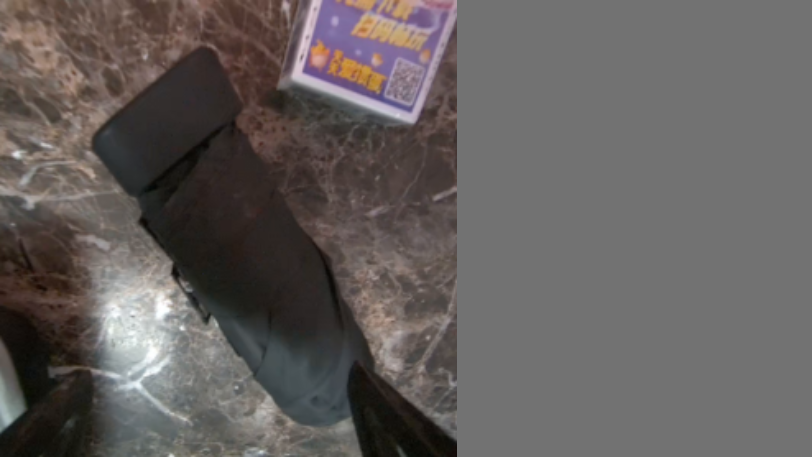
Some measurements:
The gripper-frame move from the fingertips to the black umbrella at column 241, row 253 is 0 centimetres right, 4 centimetres up and 2 centimetres forward.
